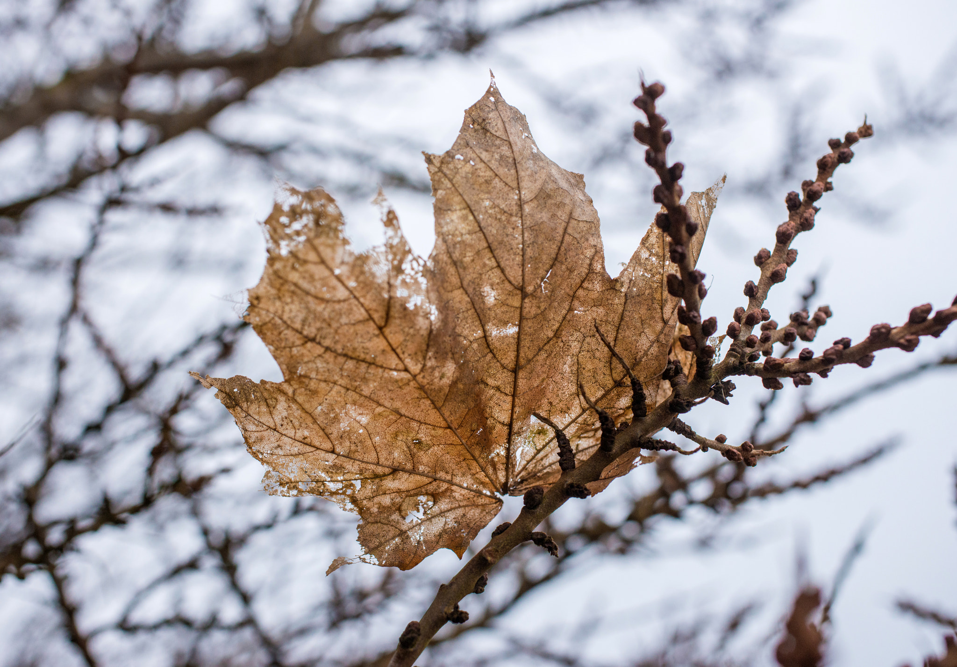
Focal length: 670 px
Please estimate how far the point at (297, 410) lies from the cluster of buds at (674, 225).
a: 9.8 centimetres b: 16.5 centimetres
a
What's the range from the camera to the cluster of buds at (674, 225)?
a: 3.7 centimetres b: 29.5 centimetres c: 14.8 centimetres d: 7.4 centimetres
c
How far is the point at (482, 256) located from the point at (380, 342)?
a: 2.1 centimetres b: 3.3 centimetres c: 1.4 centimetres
b
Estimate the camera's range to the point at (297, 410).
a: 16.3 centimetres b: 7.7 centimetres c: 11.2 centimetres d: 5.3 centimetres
a
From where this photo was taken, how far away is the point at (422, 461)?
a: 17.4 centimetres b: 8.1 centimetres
a
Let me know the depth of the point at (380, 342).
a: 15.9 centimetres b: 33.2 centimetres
a
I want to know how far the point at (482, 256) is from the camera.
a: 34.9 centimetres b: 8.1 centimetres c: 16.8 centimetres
c
